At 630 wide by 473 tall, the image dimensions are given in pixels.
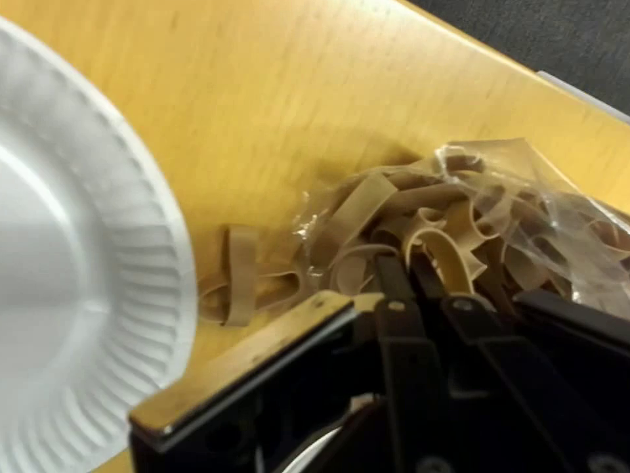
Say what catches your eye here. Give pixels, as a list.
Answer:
- tan rubber band (457,263)
- loose band (241,276)

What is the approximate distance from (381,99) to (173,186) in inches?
4.13

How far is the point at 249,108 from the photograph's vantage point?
21.3 centimetres

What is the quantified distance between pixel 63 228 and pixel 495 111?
8.34 inches

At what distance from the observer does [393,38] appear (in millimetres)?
220

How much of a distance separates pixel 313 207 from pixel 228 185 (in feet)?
0.14

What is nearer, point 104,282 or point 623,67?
point 104,282

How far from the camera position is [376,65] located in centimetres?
22.2

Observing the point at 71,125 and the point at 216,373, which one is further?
the point at 71,125

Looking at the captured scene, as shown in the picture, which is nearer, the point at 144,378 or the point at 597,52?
the point at 144,378

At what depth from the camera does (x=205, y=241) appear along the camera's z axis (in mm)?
230

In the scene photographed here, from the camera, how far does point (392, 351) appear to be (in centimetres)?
10.7

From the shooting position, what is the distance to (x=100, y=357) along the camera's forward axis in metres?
0.22

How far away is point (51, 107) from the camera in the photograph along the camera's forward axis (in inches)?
6.78

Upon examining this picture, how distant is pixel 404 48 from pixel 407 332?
0.15 meters

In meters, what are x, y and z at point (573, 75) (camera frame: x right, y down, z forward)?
(0.703, -0.437, 1.303)

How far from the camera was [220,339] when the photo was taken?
25.2 cm

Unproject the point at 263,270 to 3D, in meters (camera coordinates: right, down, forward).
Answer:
(-0.026, 0.018, 0.245)
